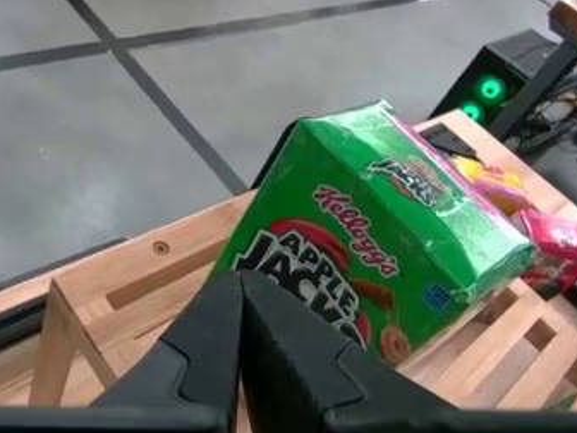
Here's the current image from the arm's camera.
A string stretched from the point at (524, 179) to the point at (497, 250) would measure 0.7 meters.
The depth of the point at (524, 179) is 0.8 meters.
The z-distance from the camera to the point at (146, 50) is 2.1 meters.
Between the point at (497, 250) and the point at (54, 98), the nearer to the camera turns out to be the point at (497, 250).
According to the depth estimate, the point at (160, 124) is 1.9 meters from the camera.
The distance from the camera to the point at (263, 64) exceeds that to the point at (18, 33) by 0.5 meters.
